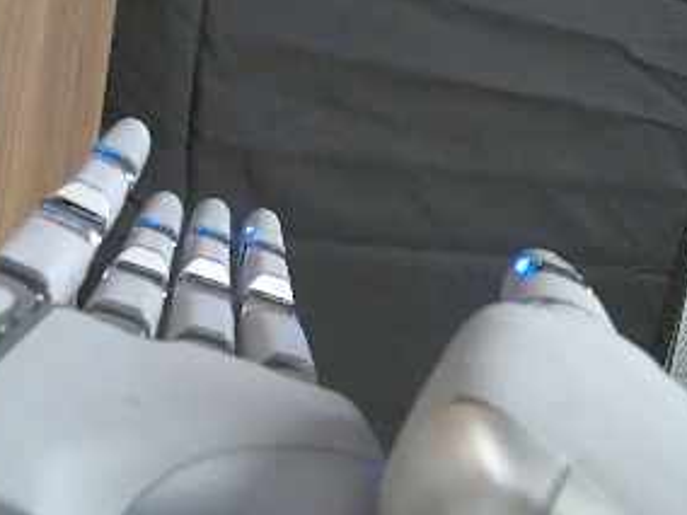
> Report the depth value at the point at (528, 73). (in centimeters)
68.4 centimeters
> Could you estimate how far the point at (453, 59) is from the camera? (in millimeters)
646 millimeters
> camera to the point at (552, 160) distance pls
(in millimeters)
722 millimeters
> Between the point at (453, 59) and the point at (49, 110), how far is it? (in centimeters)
47.7 centimeters
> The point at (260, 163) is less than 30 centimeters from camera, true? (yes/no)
no
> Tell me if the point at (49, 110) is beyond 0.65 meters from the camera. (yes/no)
no
